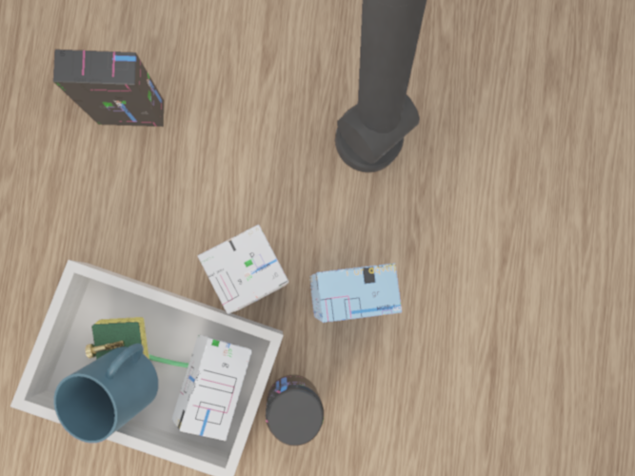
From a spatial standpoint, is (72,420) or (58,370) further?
(58,370)

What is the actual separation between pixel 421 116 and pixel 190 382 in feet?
1.69

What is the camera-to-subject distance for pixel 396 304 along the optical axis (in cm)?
67.6

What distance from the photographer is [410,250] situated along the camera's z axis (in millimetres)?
847

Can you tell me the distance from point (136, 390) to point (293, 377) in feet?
0.69

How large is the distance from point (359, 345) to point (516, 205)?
323 mm

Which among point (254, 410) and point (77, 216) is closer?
point (254, 410)

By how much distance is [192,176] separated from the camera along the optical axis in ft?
2.74

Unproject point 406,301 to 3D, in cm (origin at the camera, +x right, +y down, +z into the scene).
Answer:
(13.2, 9.5, 83.9)

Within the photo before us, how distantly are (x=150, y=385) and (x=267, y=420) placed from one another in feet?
0.53

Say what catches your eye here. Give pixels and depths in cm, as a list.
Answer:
- bolt [94,349]: 74.3 cm
- box [355,292]: 67.4 cm

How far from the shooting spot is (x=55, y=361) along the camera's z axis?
30.80 inches

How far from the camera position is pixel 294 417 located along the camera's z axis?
2.285ft

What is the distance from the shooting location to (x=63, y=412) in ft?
2.25

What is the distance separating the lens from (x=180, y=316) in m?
0.81

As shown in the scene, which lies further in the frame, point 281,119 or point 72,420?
point 281,119

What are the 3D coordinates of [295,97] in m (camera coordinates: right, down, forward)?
(-0.033, -0.213, 0.858)

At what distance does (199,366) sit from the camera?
71.4 centimetres
